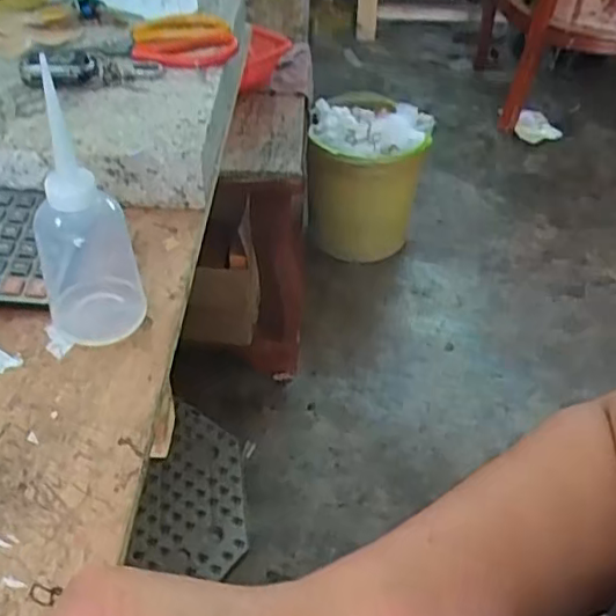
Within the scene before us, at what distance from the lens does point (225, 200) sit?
114.1 centimetres

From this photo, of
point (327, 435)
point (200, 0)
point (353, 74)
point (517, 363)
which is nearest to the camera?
point (200, 0)

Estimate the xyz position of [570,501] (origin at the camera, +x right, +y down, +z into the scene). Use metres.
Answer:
(0.115, 0.085, 0.313)

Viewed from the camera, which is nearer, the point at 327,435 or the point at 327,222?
the point at 327,435

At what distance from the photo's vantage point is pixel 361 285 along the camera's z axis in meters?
1.633

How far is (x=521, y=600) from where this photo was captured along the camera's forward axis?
11.81 inches

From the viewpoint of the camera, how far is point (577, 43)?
6.971 ft

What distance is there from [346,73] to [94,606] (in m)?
2.527

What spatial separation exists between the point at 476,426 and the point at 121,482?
1.022 meters

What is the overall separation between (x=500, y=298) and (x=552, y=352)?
0.595 feet

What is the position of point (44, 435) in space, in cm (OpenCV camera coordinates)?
(-16.1, 7.8, 43.4)

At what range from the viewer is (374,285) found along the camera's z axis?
5.386 ft

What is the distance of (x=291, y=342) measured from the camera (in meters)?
1.373

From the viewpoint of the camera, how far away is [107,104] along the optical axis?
2.096 feet

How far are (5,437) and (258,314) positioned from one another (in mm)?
894

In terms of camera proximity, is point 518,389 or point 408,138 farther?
point 408,138

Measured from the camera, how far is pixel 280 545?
1.146 m

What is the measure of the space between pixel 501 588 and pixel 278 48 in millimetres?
1200

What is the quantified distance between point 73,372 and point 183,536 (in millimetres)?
749

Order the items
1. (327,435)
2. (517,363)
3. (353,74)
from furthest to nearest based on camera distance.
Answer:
(353,74)
(517,363)
(327,435)

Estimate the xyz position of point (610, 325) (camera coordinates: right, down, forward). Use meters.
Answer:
(0.642, 0.038, 1.517)

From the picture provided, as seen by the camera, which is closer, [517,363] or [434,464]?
[434,464]

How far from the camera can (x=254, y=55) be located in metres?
1.304
